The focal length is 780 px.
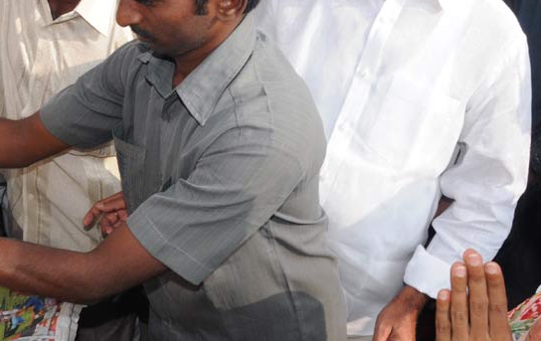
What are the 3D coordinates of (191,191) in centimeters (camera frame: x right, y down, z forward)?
(-17, 5, 170)

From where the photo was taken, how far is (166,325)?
2.13 meters

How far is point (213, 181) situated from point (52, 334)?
104 cm

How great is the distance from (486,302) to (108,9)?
149 cm

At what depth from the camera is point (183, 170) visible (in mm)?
1805

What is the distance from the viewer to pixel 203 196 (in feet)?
5.54

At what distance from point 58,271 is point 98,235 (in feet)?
2.94

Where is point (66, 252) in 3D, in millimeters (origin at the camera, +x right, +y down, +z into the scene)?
(-473, 189, 1768)

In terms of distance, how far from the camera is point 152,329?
2248mm

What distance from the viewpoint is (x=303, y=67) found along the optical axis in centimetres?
233

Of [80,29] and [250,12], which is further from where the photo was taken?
[80,29]

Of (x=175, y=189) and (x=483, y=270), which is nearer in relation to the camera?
(x=483, y=270)

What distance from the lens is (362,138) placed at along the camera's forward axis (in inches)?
88.2

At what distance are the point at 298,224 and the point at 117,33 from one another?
959 millimetres

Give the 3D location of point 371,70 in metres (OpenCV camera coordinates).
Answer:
(0.28, -0.28, 2.23)

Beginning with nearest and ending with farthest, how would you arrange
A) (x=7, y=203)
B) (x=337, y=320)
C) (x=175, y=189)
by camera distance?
1. (x=175, y=189)
2. (x=337, y=320)
3. (x=7, y=203)

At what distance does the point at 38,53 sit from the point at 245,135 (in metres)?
1.05

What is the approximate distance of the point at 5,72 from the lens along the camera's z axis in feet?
8.16

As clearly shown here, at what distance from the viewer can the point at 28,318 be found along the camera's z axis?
2.49 meters

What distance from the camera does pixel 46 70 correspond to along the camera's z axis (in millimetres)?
2442

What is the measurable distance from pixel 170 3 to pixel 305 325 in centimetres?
89

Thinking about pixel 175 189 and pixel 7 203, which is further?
pixel 7 203

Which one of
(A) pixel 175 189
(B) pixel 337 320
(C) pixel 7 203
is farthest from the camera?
(C) pixel 7 203
